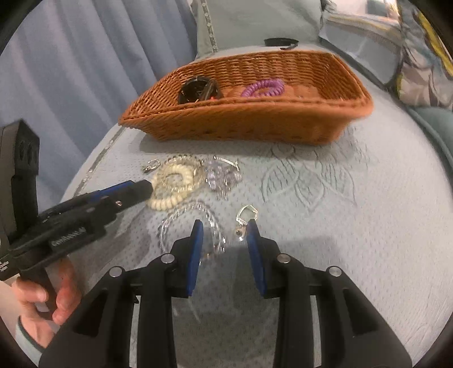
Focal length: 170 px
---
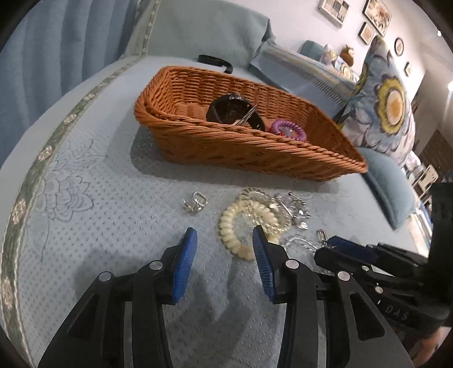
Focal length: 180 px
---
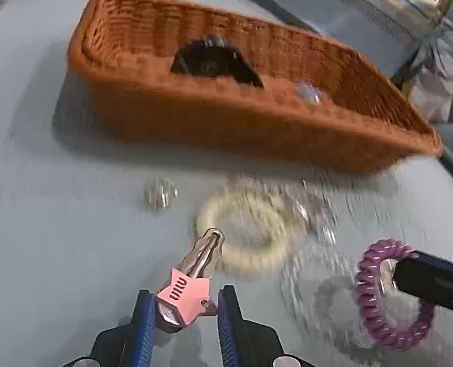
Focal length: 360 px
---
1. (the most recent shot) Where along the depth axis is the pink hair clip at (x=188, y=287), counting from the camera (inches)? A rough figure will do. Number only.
5
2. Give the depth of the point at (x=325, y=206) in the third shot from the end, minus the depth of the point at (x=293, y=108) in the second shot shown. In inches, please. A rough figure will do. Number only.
-7
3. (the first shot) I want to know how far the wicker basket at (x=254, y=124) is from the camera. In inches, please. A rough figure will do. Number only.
6
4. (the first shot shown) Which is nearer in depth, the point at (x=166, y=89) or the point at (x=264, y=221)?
point at (x=264, y=221)
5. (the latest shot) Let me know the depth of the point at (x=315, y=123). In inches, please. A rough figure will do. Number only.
8
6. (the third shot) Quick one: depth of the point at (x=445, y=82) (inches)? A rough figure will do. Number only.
17
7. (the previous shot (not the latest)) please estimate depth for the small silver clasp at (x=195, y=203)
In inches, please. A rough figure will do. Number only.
6
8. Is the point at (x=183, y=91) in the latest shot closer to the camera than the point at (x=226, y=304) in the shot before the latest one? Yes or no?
no
